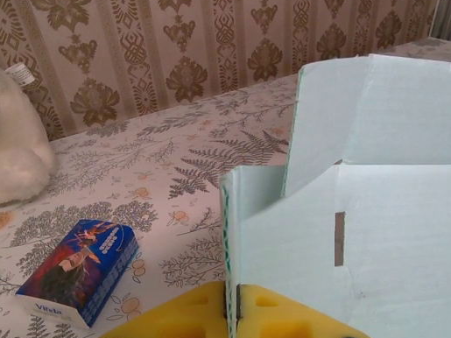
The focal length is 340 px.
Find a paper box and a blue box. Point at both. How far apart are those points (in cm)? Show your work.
Paper box: pixel (412, 127), depth ≈ 11.9 cm
Blue box: pixel (69, 287), depth ≈ 22.4 cm
Difference across the image ≈ 19.1 cm
Depth difference = 22.4 - 11.9 = 10.5 cm
Total distance = √(difference across the image² + depth difference²) = √(19.1² + 10.5²) = 21.8 cm
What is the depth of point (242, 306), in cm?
7.6
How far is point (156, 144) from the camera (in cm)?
42.2
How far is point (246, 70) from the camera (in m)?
0.571
